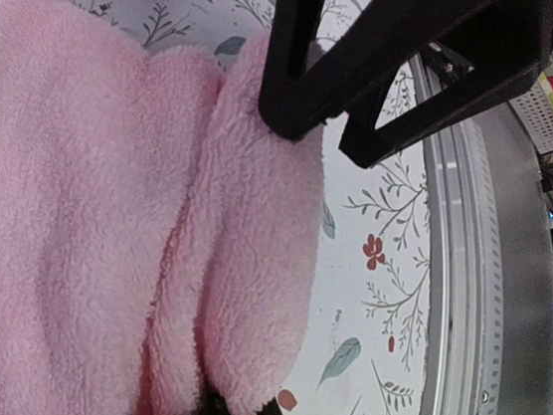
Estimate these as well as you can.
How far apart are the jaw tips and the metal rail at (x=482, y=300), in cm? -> roughly 23.4 cm
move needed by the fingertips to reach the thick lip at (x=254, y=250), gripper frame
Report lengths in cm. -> right by 0.3 cm, up by 4.6 cm and forward by 1.4 cm
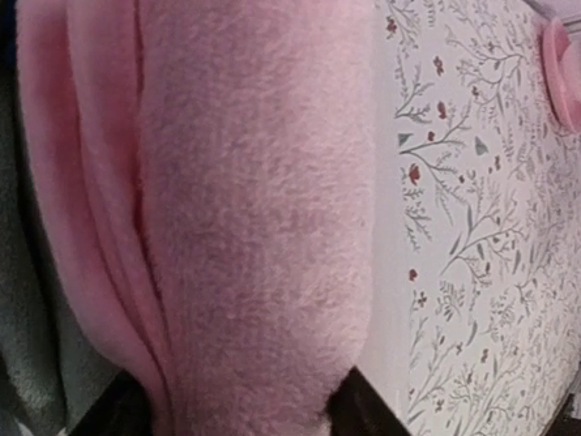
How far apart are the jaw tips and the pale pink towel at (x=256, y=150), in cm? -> roughly 5.7 cm
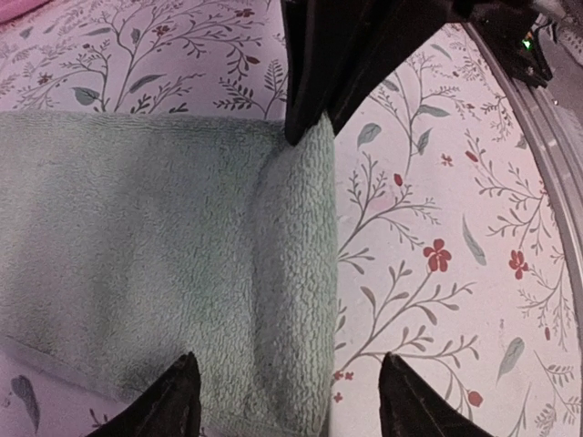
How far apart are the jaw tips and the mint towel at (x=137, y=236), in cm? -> roughly 8.4 cm
